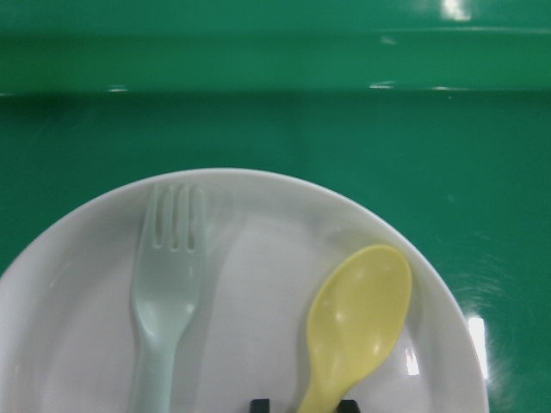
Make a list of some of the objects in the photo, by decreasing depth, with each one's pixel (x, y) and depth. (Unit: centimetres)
- white plate: [68, 344], 15.1 cm
- light green plastic fork: [169, 269], 14.9 cm

